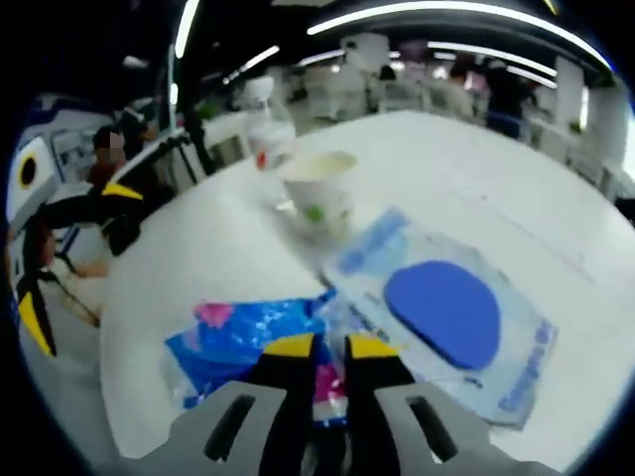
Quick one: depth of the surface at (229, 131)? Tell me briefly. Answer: 154.6 centimeters, roughly.
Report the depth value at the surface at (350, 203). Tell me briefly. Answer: Close to 20.0 centimeters.
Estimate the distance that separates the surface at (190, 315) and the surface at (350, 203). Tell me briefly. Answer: roughly 20.1 centimeters
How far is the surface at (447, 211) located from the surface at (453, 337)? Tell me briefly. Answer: My estimate is 17.0 centimeters.
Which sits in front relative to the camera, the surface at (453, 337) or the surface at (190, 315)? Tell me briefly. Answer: The surface at (453, 337), it seems.
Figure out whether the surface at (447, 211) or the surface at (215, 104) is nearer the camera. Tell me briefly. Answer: Looks like the surface at (447, 211).
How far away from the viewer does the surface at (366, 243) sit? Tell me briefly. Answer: It's about 18.7 centimeters away.
